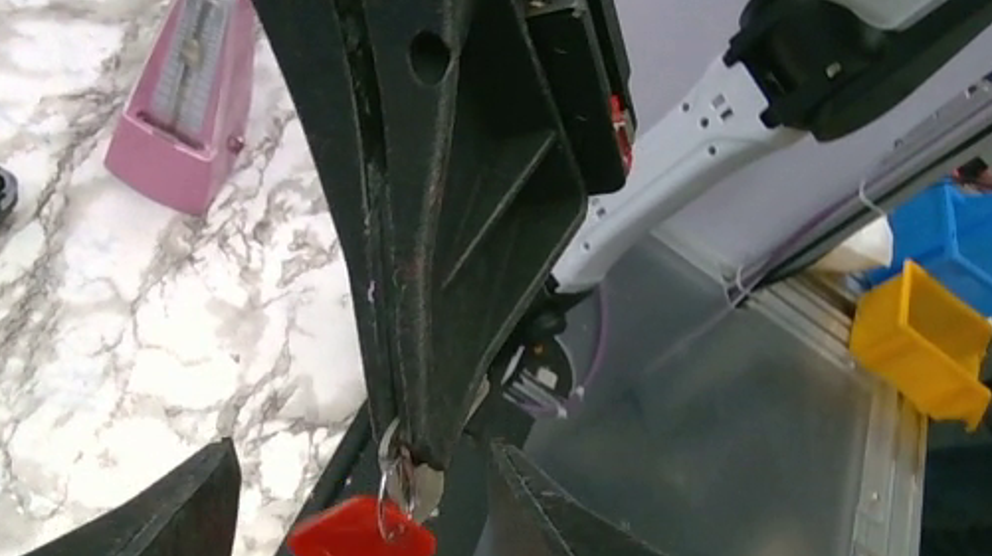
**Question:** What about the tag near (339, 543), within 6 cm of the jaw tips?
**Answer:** Yes

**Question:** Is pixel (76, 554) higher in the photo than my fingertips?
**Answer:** No

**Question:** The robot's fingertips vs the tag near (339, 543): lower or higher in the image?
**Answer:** Higher

